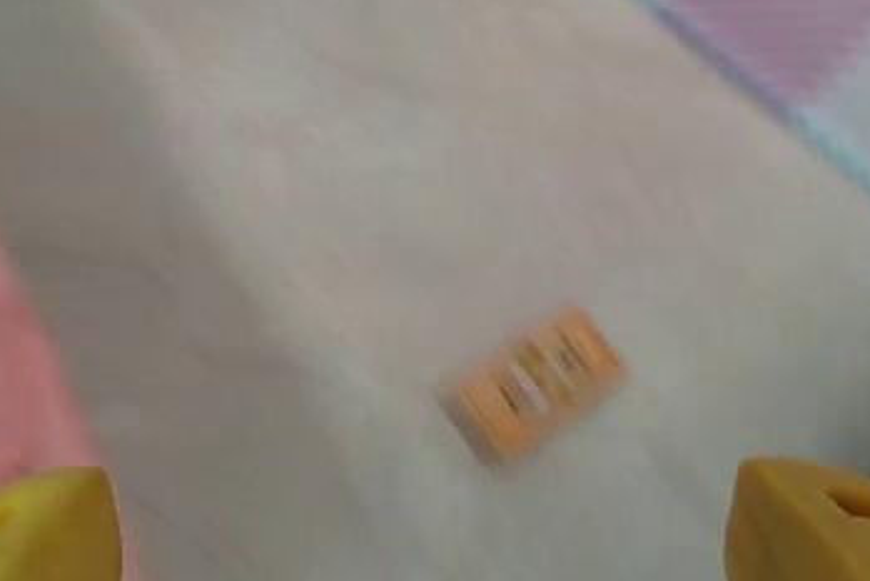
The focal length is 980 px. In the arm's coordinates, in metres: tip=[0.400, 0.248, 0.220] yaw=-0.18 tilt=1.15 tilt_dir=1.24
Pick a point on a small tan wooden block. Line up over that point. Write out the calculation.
Small tan wooden block: pixel (509, 402)
Spot straight below the gripper: below the picture
Gap right in the picture ~ 0.094 m
Gap up in the picture ~ 0.103 m
Picture right, in the arm's axes = (cos(yaw), sin(yaw)) = (cos(-0.18), sin(-0.18)) = (0.984, -0.179)
Picture up, in the arm's axes = (-sin(yaw), cos(yaw)) = (0.179, 0.984)
Move = gap right * picture right + gap up * picture up = 0.094 * (0.984, -0.179) + 0.103 * (0.179, 0.984) = (0.111, 0.085) m
Target = tip + move = (0.400, 0.248) + (0.111, 0.085) = (0.511, 0.333) m
Length of the move = sqrt(0.111**2 + 0.085**2) = 0.140 m
Lined up before moving (within 0.02 m)? 0.140 >= 0.02, so no
